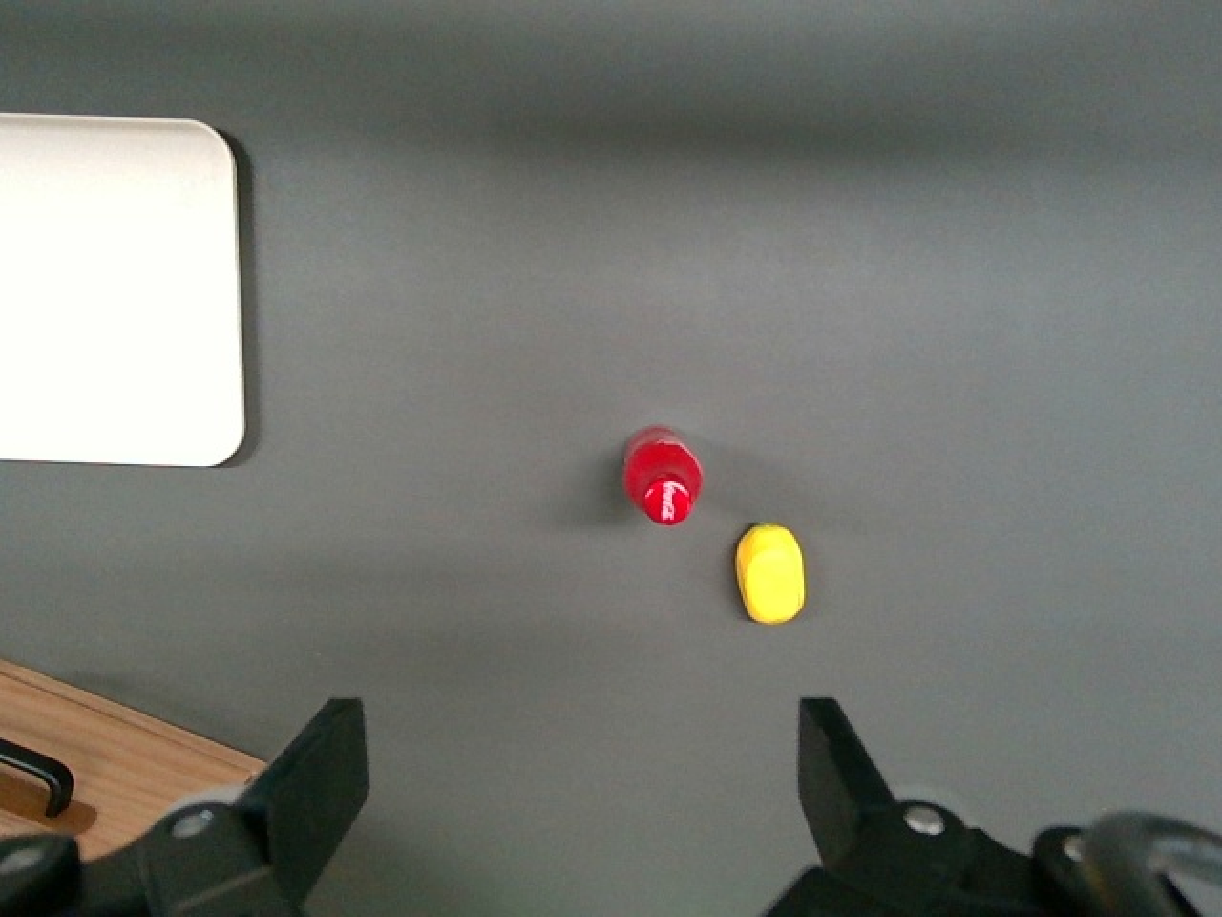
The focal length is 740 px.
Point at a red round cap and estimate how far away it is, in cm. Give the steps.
Pixel: (669, 501)
Endpoints: (642, 501), (692, 501)
Size in pixels = 692 - 642 = 50 px
Real size: about 2.8 cm
Depth = focal length * real size / size in pixels = 740 * 2.8 / 50 = 41.4 cm
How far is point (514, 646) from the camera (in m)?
0.619
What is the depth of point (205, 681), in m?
0.625
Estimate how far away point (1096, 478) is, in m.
0.597
